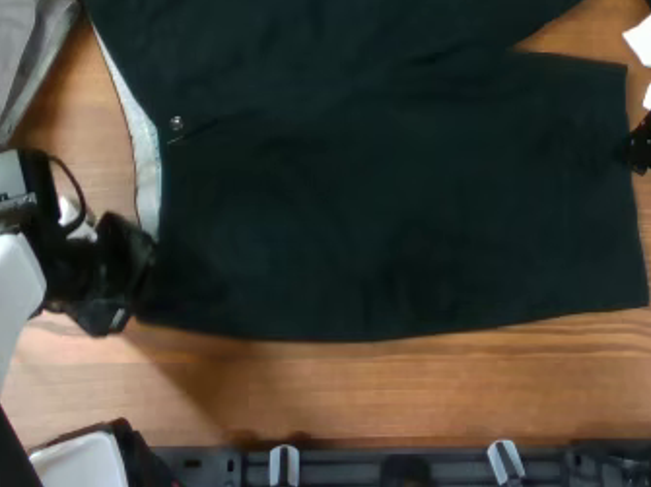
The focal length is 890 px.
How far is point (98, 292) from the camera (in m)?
0.756
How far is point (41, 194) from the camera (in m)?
0.729
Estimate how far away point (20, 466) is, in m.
0.458
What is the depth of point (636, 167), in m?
0.760
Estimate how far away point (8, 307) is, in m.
0.568
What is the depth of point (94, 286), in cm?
74.9
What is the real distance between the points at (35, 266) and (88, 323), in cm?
19.2
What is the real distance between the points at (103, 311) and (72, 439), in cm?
13.6
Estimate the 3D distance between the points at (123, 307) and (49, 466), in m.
0.233
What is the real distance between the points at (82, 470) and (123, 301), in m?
0.191
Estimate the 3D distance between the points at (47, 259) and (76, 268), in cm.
8.4
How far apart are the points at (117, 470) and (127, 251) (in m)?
0.198
